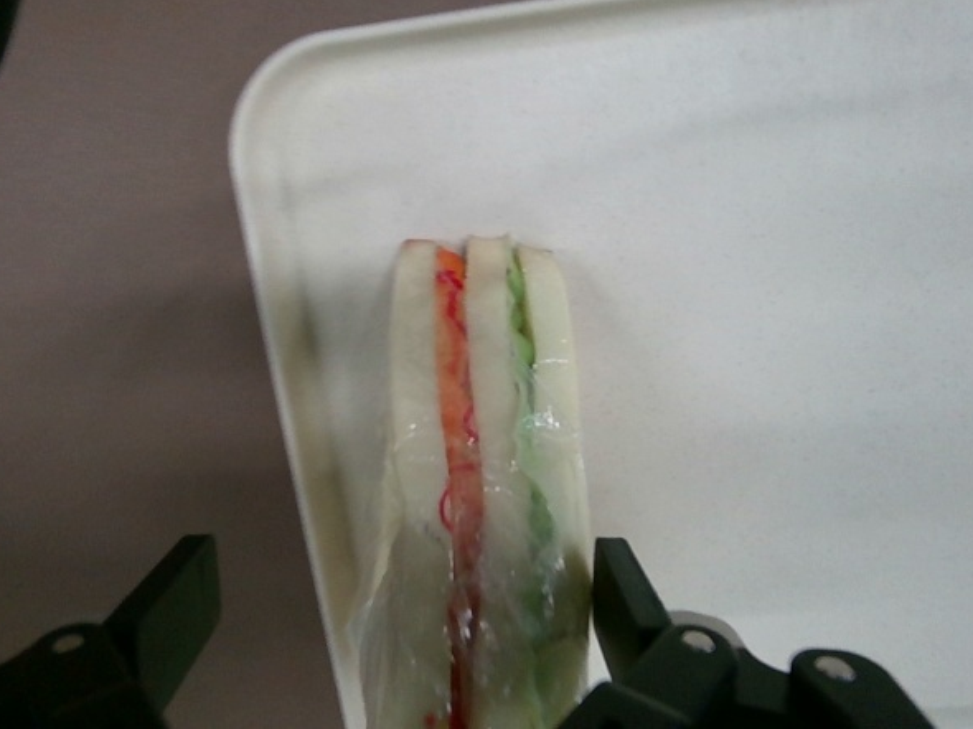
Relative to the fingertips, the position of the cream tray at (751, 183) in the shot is higher.
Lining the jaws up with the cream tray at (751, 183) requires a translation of 9.9 cm right and 9.4 cm up.
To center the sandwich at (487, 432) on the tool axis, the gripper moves 1.9 cm right and 3.4 cm up.
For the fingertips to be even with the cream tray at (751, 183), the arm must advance 4.1 cm.
